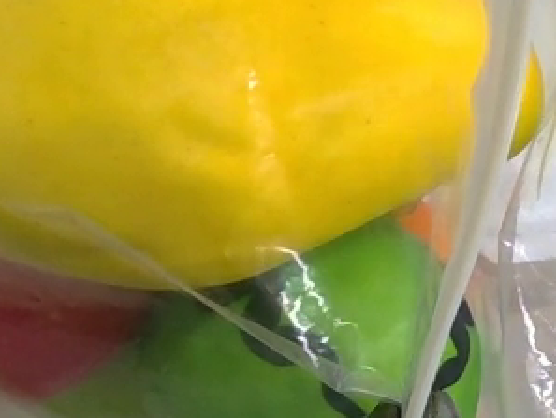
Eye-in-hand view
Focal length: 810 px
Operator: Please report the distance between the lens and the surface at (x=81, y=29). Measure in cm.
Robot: Roughly 15.1 cm from the viewpoint.
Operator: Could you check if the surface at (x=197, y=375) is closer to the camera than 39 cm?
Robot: yep
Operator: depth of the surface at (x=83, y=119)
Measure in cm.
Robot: I'd say 15.0 cm.
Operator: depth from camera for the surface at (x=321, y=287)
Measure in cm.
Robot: It's roughly 16.9 cm from the lens.
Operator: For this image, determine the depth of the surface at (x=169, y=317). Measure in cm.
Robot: Close to 18.4 cm.
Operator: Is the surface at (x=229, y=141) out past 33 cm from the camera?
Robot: nope
